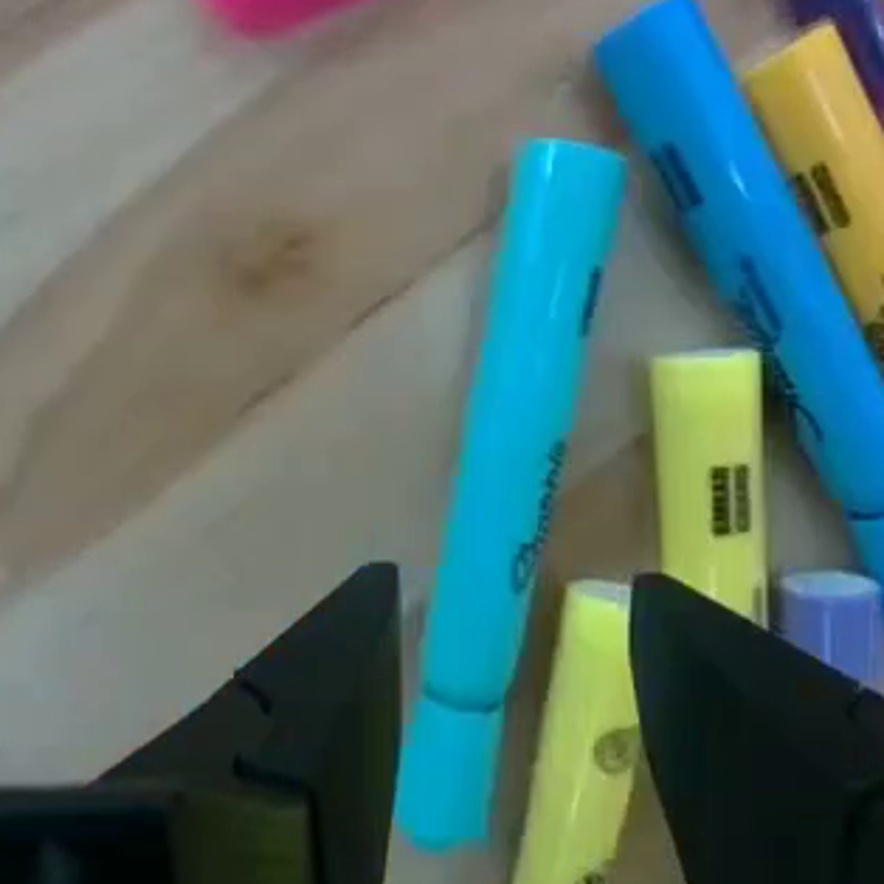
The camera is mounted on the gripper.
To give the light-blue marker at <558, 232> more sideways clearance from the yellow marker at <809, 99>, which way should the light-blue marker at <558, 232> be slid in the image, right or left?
left
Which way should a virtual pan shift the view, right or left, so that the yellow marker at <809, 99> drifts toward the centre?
right
